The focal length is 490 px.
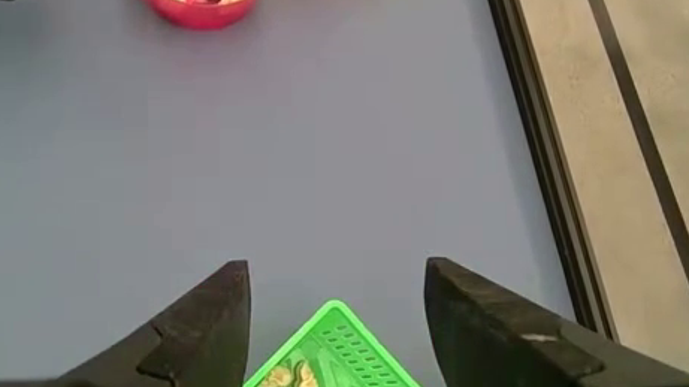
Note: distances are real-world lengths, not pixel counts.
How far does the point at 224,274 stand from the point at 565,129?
169.3cm

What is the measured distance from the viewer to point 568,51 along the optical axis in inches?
68.12

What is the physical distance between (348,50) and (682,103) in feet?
5.972

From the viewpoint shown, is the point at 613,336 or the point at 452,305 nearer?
the point at 452,305

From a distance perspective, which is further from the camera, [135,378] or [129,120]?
[129,120]

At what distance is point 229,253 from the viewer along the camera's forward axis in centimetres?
35.0

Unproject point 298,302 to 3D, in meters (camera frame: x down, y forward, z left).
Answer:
(0.080, 0.356, 0.035)

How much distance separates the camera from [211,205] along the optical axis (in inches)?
14.03

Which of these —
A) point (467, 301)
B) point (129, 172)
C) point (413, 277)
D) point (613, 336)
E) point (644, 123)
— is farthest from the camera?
point (644, 123)

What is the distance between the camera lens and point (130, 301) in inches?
12.51

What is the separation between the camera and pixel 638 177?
1.657 metres

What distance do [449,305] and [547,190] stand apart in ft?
1.303

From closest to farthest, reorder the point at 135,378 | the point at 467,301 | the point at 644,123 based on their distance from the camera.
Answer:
the point at 135,378 < the point at 467,301 < the point at 644,123

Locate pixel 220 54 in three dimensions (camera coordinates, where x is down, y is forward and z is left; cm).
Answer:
(-11.4, 39.6, 10.2)

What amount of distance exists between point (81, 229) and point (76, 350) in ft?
0.267

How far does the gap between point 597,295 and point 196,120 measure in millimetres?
357

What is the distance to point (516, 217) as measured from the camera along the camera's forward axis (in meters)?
0.443

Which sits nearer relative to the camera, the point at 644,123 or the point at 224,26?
the point at 224,26

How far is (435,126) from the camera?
44.4 cm

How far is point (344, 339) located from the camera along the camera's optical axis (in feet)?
1.067

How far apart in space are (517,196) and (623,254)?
4.238ft

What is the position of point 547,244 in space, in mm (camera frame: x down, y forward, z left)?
(45, 445, -174)

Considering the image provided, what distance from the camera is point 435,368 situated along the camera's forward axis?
0.377 metres
